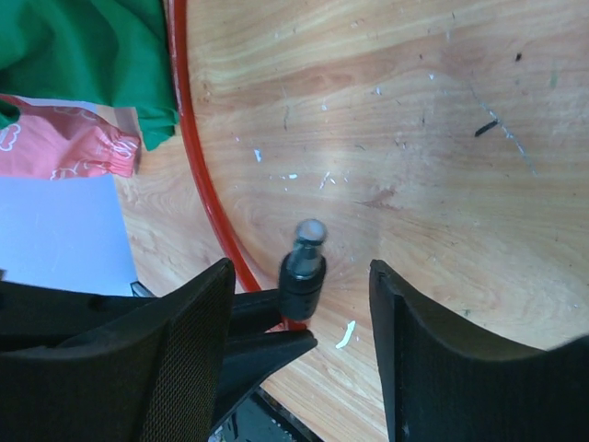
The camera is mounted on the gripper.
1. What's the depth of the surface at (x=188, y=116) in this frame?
352 mm.
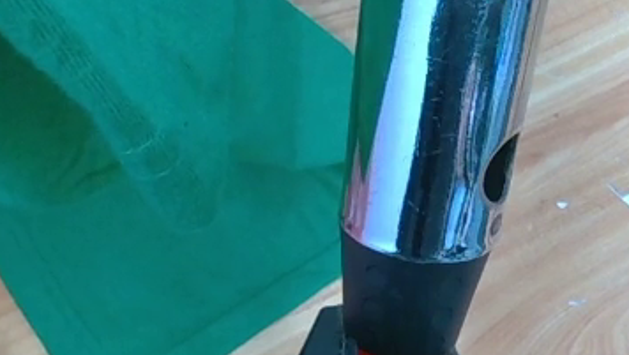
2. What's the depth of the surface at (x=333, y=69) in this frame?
302 mm.
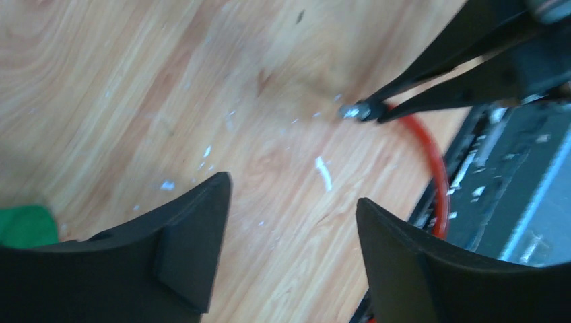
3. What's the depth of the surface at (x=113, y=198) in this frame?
222 mm.
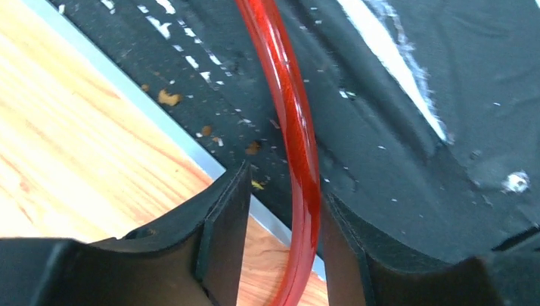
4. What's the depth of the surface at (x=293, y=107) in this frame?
130 mm.
